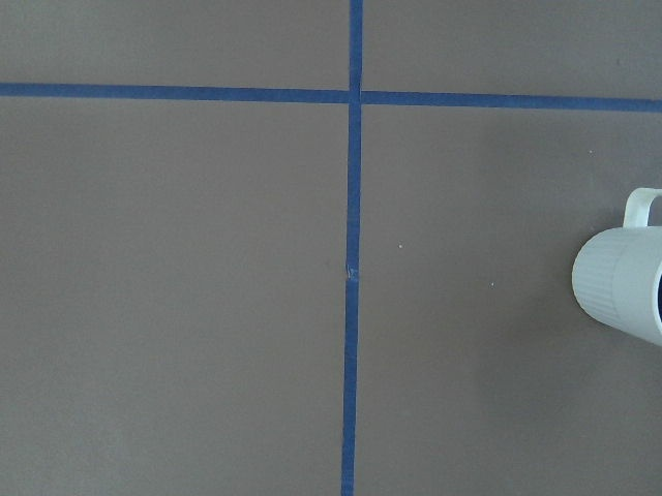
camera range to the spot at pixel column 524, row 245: 37.8 centimetres
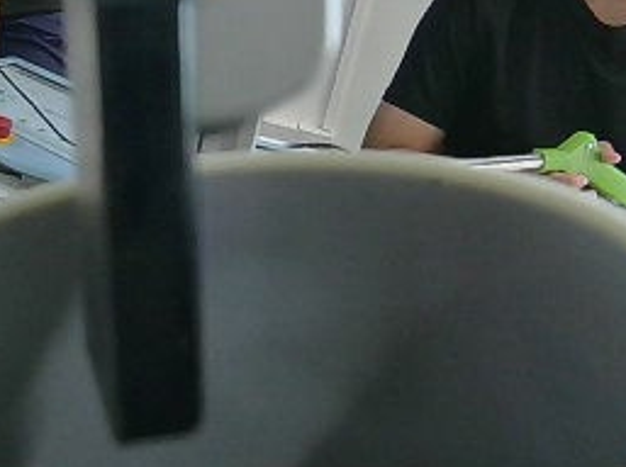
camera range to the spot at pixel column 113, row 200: 11.2 centimetres
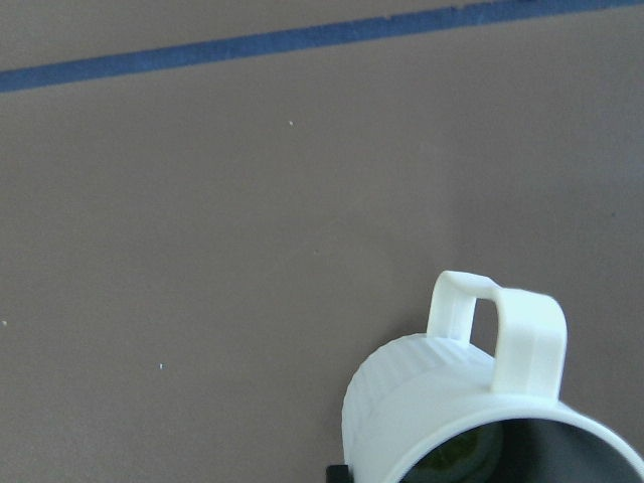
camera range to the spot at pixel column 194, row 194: 21.8 centimetres
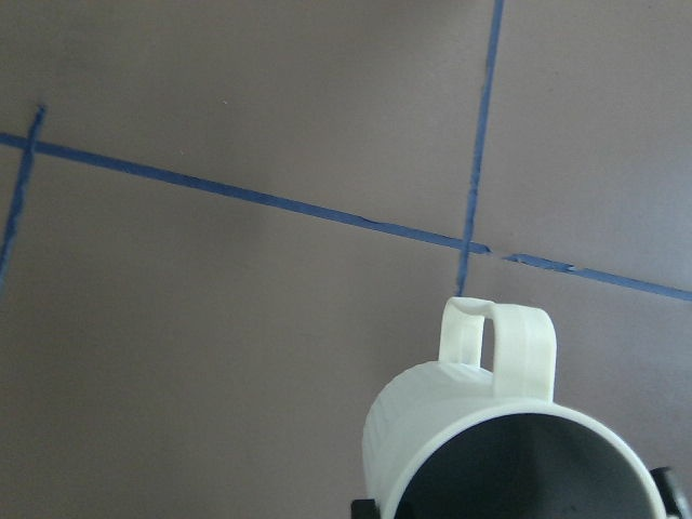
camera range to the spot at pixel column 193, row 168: 44.7 centimetres
